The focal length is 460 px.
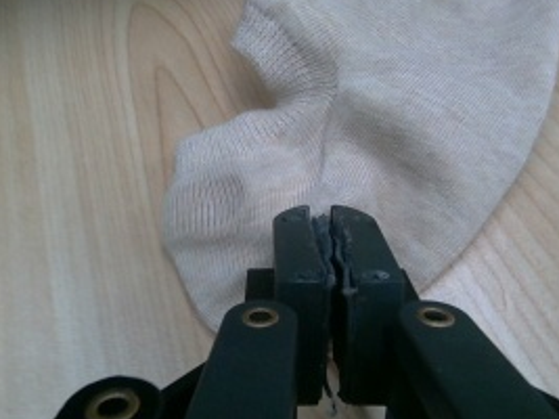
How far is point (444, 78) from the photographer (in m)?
0.12

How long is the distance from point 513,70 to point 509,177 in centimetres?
3.5

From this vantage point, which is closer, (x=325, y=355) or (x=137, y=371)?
(x=325, y=355)

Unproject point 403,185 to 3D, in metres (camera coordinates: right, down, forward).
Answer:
(0.028, -0.005, 0.104)

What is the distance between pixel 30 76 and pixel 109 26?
1.34 inches

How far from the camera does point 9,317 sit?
0.12 m

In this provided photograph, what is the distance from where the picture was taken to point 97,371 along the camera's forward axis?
106mm

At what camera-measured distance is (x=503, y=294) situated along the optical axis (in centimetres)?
10.3

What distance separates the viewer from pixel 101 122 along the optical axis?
14.7 centimetres

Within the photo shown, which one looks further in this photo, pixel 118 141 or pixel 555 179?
pixel 118 141

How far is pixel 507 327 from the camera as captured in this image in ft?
0.33

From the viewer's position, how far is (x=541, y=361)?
95mm

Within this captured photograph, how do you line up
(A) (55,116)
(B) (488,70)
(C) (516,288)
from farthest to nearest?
(A) (55,116) → (B) (488,70) → (C) (516,288)

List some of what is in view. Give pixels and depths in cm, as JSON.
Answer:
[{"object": "sock", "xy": [405, 105], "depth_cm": 11.1}]

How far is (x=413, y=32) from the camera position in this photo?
0.14 m

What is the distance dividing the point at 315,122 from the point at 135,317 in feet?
0.22

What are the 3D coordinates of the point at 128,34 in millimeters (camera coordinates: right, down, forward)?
(-55, -64, 168)

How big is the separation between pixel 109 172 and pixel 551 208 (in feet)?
0.40
